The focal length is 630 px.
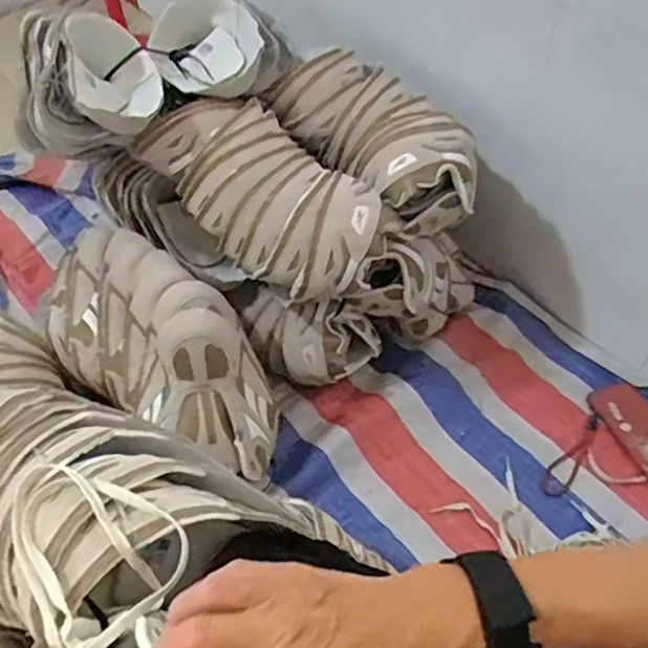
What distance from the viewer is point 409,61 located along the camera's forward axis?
1131 millimetres

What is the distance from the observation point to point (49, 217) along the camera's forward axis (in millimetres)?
1182

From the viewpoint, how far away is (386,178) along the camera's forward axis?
77.6 cm

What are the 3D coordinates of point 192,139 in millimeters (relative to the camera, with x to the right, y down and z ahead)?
(-171, -239, 816)

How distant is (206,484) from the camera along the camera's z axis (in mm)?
482

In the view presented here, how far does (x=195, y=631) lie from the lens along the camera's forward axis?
0.306 metres

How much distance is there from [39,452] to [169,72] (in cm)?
66.0

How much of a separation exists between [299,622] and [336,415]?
0.570 m

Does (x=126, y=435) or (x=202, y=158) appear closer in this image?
(x=126, y=435)

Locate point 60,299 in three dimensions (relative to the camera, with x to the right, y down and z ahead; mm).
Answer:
(-358, -33, 854)

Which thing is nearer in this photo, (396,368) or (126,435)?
(126,435)

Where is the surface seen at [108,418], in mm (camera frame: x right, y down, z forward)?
(-178, 79, 520)

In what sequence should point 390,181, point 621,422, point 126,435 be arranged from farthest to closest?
point 621,422, point 390,181, point 126,435

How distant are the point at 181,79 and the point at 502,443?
2.265 ft

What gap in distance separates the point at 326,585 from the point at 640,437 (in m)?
0.666

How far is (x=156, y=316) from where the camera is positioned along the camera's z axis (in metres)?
0.765

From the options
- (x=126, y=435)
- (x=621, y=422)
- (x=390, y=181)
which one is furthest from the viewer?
(x=621, y=422)

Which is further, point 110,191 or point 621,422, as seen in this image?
point 110,191

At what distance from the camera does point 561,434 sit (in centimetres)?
86.1

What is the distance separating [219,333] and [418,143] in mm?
329

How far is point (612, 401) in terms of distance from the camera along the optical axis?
2.902 ft

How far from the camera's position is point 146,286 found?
795 millimetres

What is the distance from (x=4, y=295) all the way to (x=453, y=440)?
0.751m
